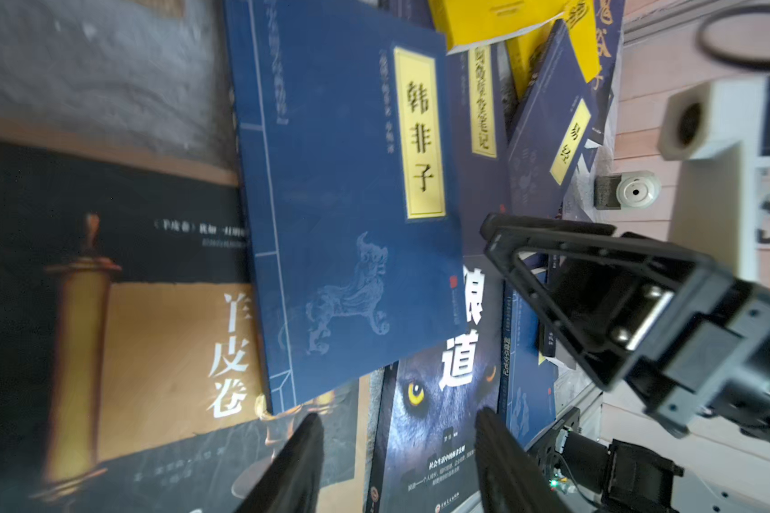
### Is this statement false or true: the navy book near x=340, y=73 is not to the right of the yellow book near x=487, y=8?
true

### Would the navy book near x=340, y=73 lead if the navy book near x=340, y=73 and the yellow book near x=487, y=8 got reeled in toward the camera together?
yes

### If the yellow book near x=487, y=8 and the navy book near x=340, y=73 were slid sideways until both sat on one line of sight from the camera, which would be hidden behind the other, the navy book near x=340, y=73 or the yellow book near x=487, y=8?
the yellow book

